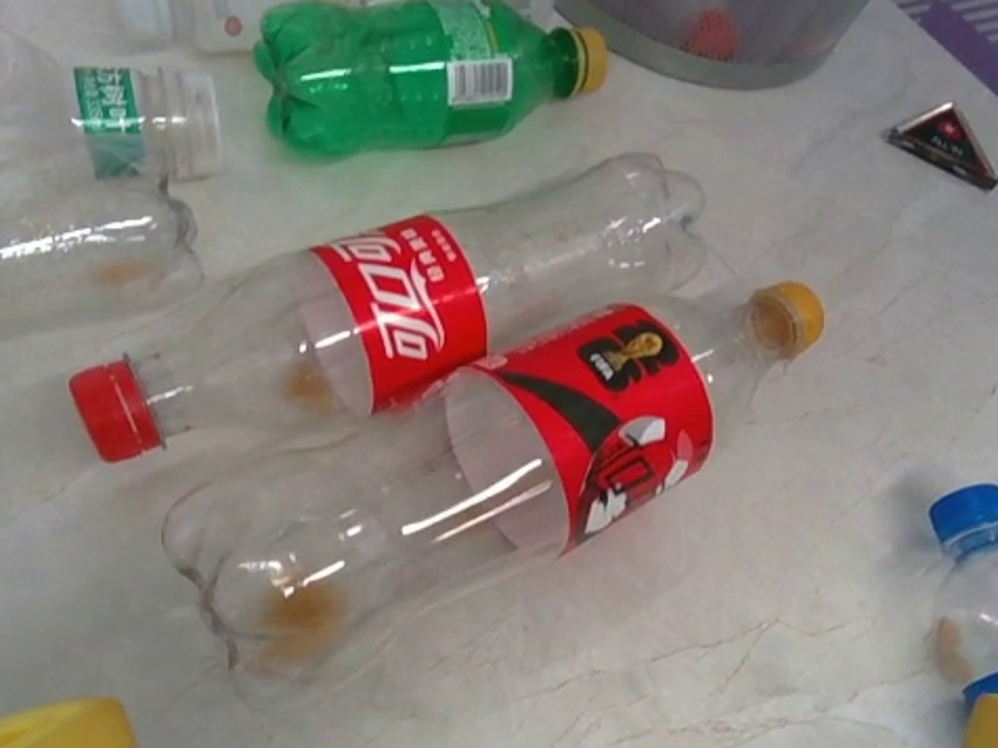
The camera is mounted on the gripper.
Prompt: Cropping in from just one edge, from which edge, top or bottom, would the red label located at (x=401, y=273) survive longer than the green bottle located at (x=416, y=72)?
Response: Top

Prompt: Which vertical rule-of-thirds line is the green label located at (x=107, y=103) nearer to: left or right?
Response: Left

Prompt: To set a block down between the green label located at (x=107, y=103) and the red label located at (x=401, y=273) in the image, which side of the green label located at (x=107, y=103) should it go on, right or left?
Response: Right

